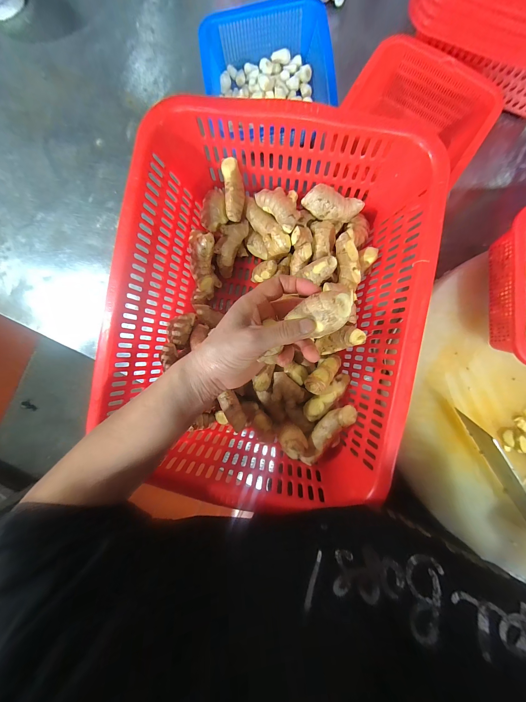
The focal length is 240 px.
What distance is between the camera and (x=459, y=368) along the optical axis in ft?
1.102

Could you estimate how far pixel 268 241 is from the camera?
13.30 inches

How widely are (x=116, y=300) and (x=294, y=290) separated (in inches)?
7.76

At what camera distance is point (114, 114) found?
1.347 ft

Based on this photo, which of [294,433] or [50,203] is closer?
[294,433]

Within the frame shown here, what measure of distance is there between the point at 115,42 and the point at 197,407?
2.078 feet

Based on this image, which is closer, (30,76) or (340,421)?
(340,421)

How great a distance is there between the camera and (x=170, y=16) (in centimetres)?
40.8

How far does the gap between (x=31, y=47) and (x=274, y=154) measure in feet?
1.774

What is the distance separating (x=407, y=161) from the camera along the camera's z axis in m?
0.269

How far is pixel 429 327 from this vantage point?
1.121 feet

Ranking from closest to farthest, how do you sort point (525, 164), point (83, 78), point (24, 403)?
point (525, 164) < point (83, 78) < point (24, 403)

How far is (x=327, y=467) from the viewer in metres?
0.318

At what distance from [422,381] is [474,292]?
136 mm

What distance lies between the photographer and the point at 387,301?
289 mm

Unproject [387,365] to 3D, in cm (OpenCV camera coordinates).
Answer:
(13.9, 1.6, 27.2)

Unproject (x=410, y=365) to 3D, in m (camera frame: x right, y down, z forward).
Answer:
(0.152, 0.015, 0.252)

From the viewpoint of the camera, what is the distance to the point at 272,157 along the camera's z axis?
30.1cm

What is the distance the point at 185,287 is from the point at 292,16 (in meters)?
0.409

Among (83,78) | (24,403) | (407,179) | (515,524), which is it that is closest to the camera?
(407,179)

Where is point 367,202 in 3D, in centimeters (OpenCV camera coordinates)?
(14.4, -20.5, 33.6)

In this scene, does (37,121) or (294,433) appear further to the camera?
(37,121)
